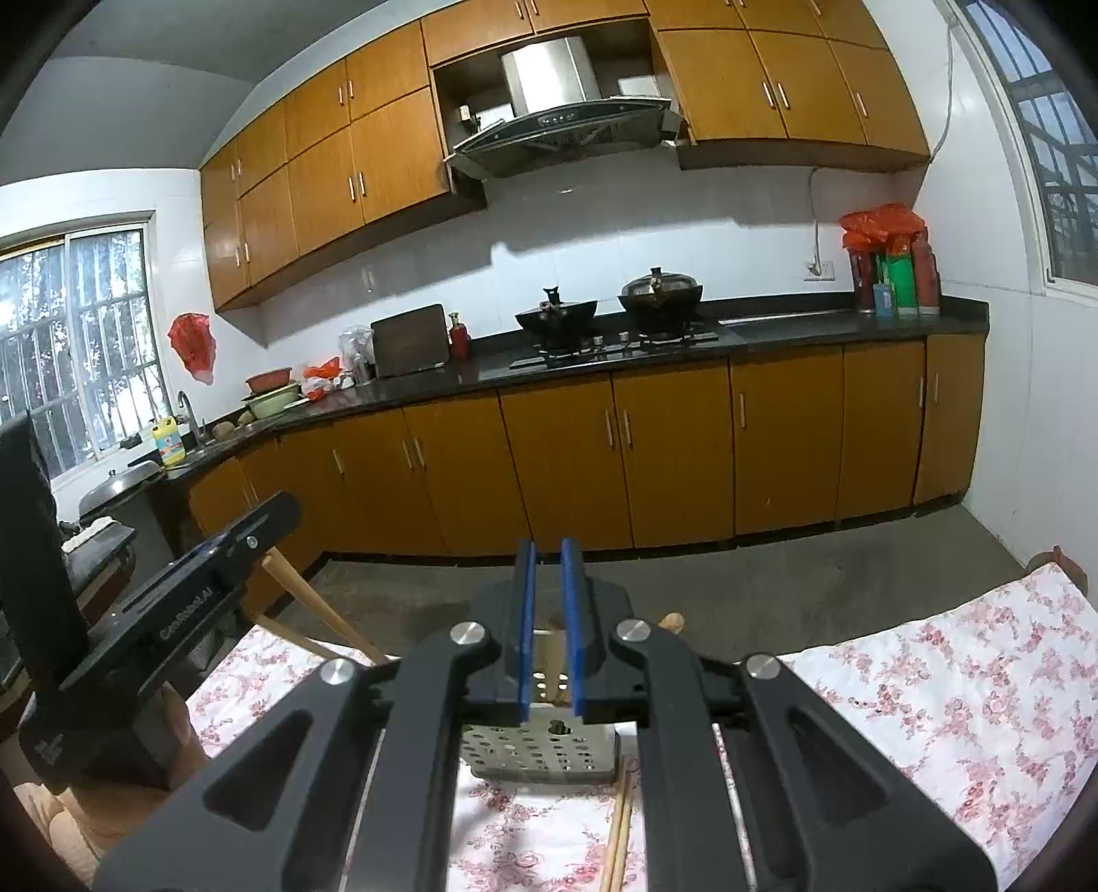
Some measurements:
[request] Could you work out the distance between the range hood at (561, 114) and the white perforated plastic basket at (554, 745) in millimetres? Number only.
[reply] 1613
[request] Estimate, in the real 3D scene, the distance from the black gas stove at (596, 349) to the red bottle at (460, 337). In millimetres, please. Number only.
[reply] 759
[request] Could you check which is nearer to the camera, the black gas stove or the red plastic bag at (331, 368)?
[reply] black gas stove
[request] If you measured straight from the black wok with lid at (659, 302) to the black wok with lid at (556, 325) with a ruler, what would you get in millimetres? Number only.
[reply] 373
